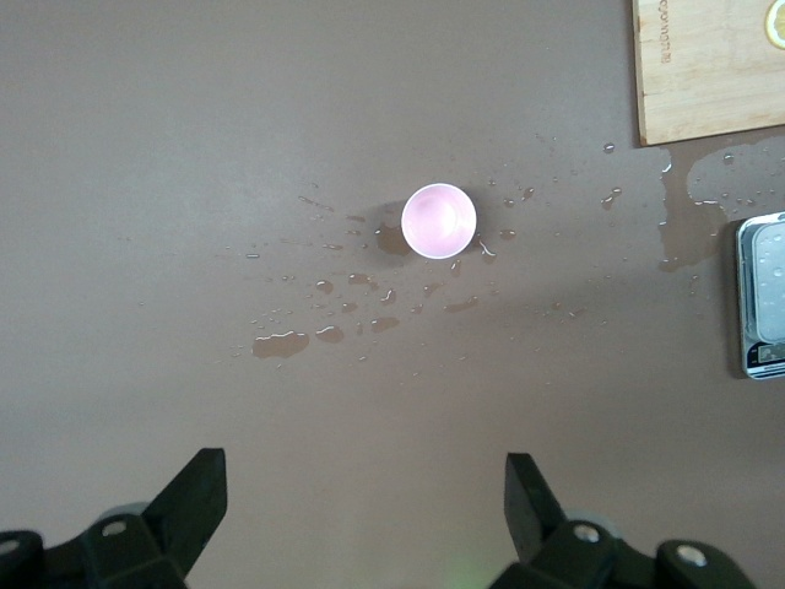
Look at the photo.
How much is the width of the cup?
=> 7.9 cm
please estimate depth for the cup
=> 52.0 cm
